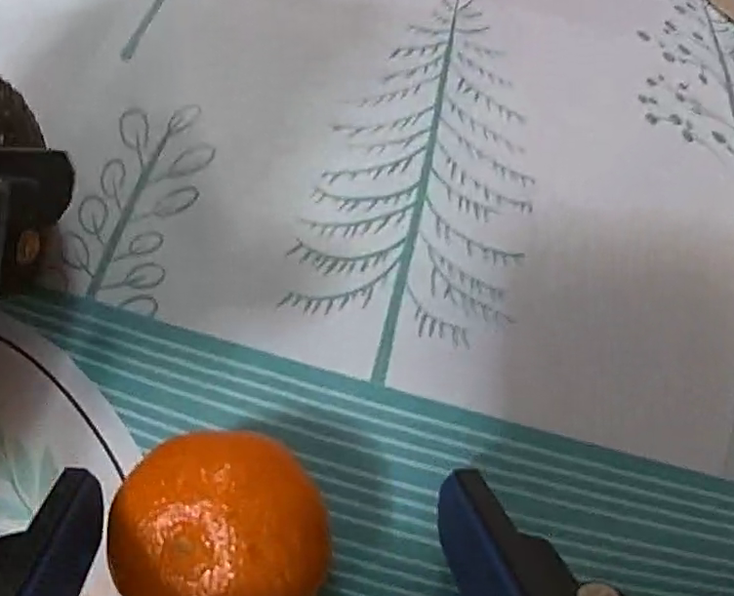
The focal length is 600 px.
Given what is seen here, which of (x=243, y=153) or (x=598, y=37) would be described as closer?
(x=243, y=153)

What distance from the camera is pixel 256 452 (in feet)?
0.349

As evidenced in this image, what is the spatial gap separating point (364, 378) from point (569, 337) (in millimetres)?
56

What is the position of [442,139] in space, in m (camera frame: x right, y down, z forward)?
(0.024, -0.047, 0.174)

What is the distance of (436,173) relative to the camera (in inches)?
6.67

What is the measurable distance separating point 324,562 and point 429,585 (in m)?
0.037

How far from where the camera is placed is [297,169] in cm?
16.8

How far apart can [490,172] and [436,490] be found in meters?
0.091

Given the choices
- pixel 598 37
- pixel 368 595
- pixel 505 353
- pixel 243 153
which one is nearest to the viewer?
pixel 368 595

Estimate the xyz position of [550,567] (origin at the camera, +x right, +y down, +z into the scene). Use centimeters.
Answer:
(3.1, 4.2, 8.6)

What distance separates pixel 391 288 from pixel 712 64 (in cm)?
16.8

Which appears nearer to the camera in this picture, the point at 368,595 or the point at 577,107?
the point at 368,595

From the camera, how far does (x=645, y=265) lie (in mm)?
161

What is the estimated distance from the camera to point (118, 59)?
18.5 centimetres

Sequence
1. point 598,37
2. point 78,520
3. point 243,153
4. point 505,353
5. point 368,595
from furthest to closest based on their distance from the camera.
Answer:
point 598,37, point 243,153, point 505,353, point 368,595, point 78,520

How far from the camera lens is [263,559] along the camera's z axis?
9.5 centimetres

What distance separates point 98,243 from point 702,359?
0.575 ft

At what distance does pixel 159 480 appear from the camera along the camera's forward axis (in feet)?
0.329

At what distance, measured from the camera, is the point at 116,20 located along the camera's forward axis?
0.194 meters

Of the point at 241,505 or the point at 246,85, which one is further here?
the point at 246,85

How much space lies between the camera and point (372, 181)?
0.167 metres

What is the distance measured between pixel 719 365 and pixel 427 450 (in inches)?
3.57

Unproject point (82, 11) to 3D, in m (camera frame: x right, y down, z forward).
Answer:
(-0.108, -0.116, 0.197)
